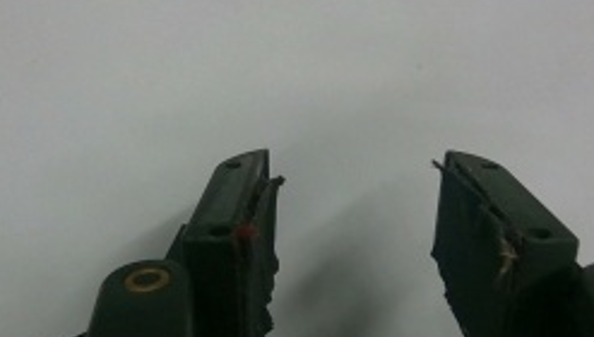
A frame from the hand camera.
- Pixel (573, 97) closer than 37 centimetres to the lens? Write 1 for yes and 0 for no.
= 1
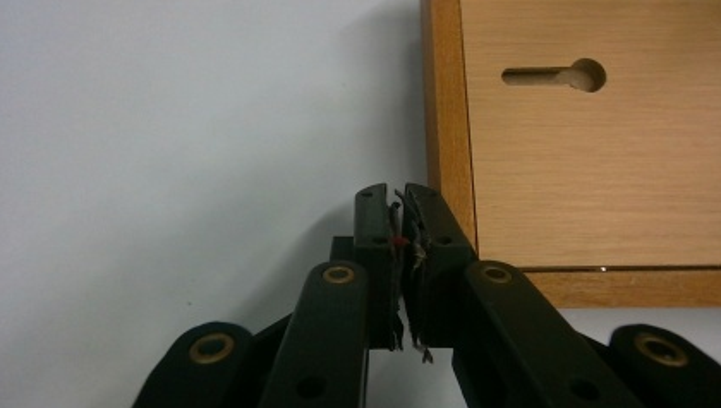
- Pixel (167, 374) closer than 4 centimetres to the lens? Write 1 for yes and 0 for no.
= 0
